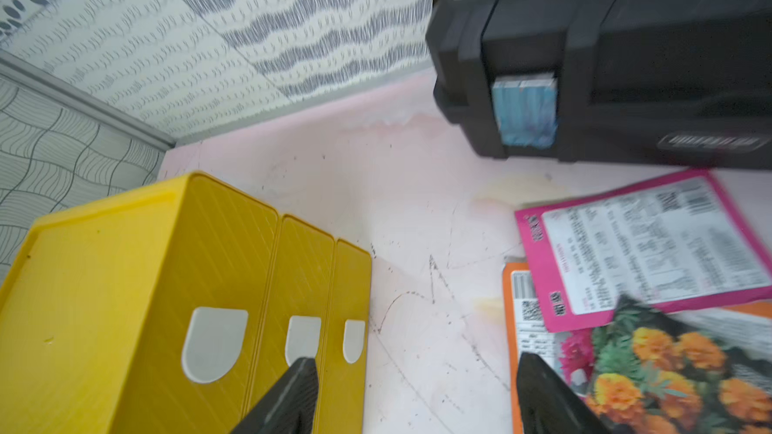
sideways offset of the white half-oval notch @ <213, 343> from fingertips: left: 11.7 centimetres
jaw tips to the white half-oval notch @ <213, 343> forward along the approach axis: 5.4 centimetres
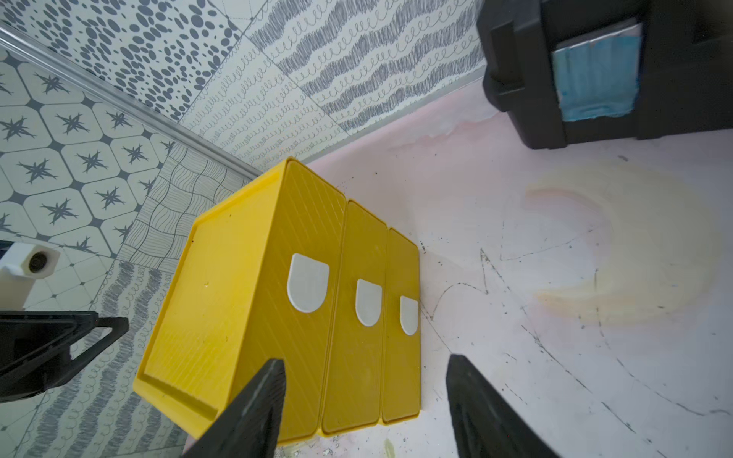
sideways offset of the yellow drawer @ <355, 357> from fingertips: left: 0.8 centimetres
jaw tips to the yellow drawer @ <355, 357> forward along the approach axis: 8.8 centimetres
